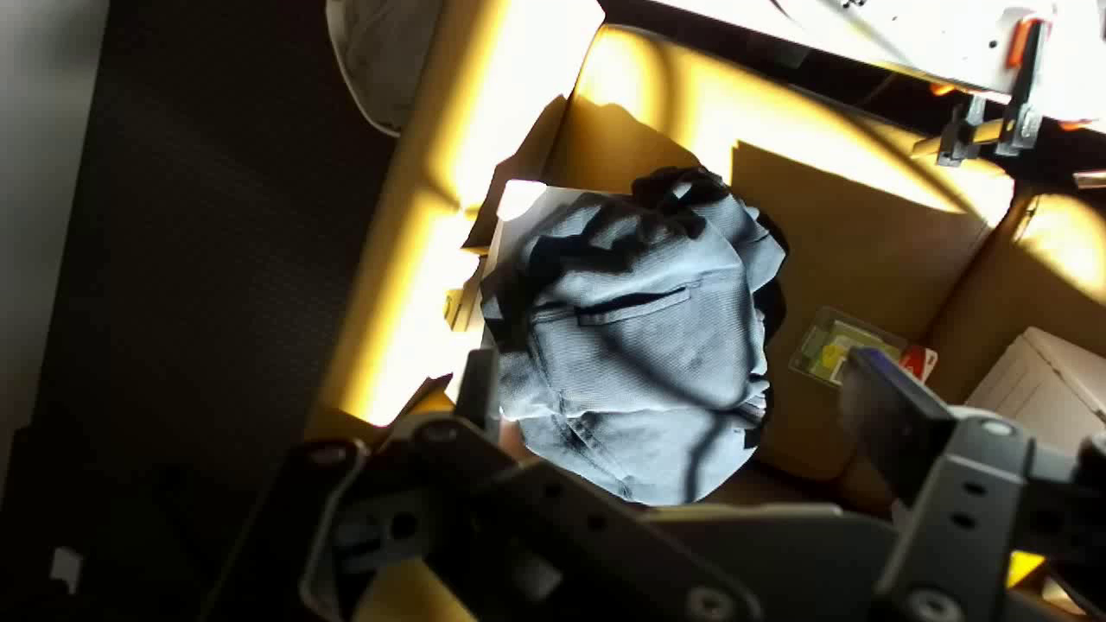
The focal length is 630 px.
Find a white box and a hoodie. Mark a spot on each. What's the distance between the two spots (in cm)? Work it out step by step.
White box: pixel (1037, 381), depth ~ 68.8 cm
Hoodie: pixel (648, 345), depth ~ 65.5 cm
Offset across the image ~ 42.8 cm
Depth offset = 68.8 - 65.5 = 3.3 cm
Straight-line distance = sqrt(offset across the image**2 + depth offset**2) = sqrt(42.8**2 + 3.3**2) = 42.9 cm
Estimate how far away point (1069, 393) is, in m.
0.631
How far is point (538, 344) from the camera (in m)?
0.618
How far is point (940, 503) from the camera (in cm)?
9.0
